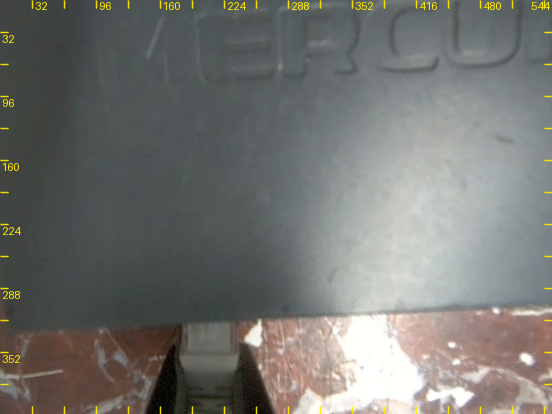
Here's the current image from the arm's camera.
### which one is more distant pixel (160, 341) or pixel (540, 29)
Pixel (160, 341)

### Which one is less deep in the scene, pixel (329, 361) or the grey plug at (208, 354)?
The grey plug at (208, 354)

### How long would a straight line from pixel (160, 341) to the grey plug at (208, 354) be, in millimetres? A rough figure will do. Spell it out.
Twenty-four millimetres

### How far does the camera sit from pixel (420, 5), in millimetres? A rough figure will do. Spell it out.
Sixty-seven millimetres

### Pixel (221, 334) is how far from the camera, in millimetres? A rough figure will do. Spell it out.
Eighty-two millimetres

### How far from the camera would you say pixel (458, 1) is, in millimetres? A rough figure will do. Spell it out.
Sixty-eight millimetres

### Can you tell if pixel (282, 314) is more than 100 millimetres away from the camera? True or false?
False

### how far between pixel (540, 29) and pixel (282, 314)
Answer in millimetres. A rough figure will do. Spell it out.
Seventy millimetres

